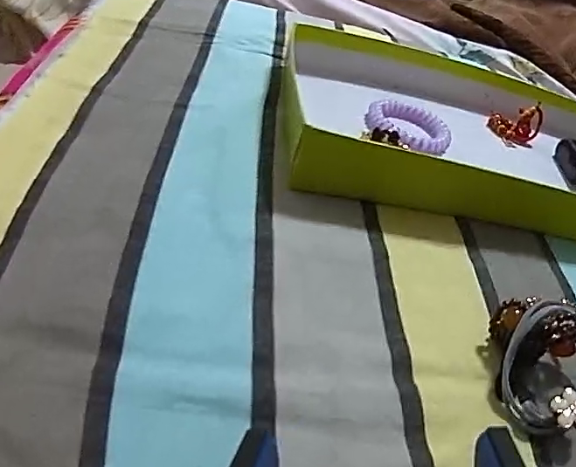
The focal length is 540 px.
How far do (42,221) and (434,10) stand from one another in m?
0.70

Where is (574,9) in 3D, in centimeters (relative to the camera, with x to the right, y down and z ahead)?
(47.0, -40.6, 77.4)

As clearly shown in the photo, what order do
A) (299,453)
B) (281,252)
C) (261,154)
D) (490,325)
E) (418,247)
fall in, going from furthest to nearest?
(261,154) > (418,247) > (281,252) > (490,325) > (299,453)

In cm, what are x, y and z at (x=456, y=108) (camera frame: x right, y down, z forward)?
(12.1, -9.5, 37.7)

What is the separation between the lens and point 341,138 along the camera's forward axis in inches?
9.36

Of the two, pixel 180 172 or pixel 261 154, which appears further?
pixel 261 154

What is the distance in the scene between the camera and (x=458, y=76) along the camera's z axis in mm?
375

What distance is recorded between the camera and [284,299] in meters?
0.20

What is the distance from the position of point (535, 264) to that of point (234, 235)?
155 mm

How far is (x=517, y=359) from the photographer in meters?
0.19

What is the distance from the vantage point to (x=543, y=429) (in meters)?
0.18

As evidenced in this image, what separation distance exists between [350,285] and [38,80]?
8.53 inches

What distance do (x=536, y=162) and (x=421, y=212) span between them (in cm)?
13.5

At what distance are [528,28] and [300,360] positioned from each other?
2.404 feet

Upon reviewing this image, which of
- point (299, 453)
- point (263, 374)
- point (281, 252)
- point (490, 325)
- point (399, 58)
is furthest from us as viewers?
point (399, 58)

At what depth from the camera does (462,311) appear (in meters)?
0.22

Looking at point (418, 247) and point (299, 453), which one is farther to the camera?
point (418, 247)

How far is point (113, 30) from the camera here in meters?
0.36

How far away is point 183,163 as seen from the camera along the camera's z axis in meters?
0.25

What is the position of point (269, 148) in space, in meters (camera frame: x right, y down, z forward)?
(-0.010, -0.044, 0.280)

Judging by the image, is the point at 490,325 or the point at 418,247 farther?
the point at 418,247

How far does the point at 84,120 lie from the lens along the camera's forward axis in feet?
0.87

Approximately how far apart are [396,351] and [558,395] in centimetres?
6.6
